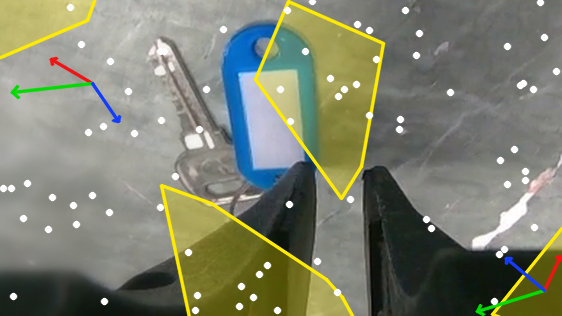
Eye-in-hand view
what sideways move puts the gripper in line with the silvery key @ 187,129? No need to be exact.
From here, 4 centimeters left.
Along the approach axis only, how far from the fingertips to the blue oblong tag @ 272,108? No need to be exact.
About 1 centimeter, forward only.
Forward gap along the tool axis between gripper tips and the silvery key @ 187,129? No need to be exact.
Roughly 1 centimeter.
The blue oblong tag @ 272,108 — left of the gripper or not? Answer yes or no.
Yes.
